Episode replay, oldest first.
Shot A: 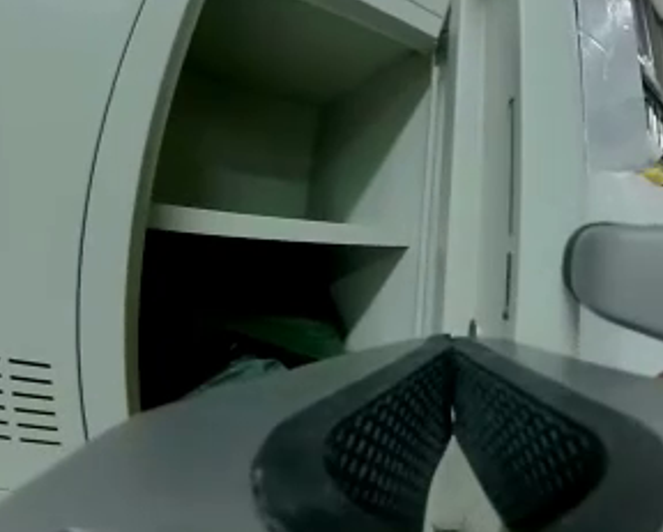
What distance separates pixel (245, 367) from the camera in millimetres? 361
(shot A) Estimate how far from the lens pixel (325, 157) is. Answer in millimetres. 636
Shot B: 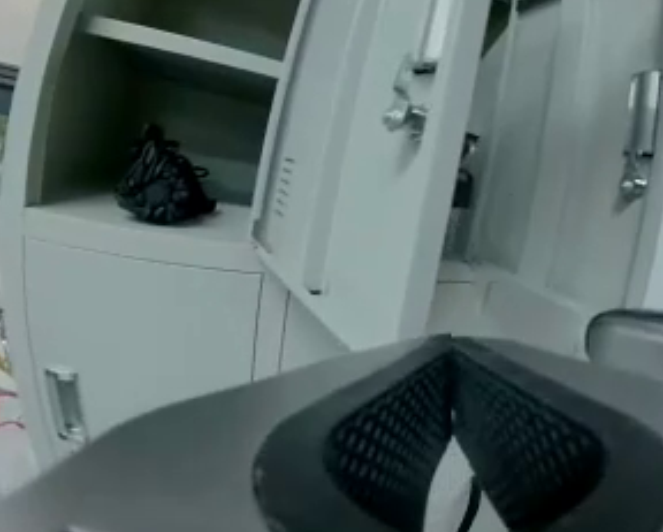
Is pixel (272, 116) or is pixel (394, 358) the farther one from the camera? pixel (272, 116)
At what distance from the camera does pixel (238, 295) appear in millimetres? 416
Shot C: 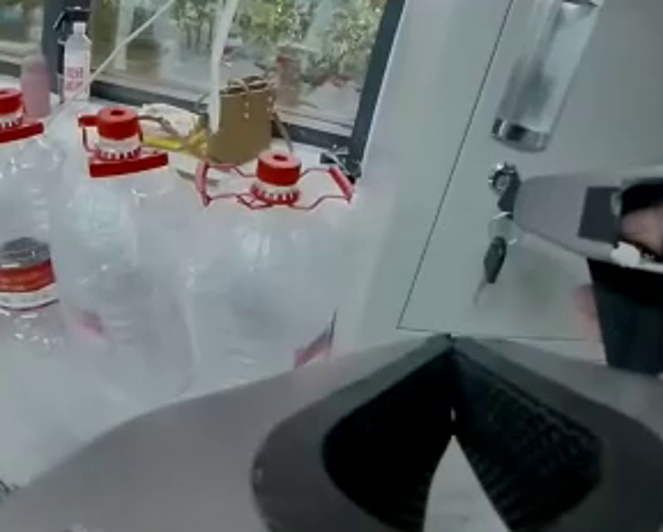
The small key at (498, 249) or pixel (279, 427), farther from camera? small key at (498, 249)
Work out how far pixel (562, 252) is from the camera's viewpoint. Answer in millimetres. 221
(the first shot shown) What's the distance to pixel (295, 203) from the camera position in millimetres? 709
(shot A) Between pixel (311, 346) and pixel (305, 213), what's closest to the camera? pixel (311, 346)
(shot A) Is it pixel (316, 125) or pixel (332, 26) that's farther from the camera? pixel (316, 125)
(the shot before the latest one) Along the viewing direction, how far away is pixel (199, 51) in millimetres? 357
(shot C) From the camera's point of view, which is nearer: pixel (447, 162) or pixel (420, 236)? pixel (447, 162)
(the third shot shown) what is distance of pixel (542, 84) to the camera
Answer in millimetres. 151
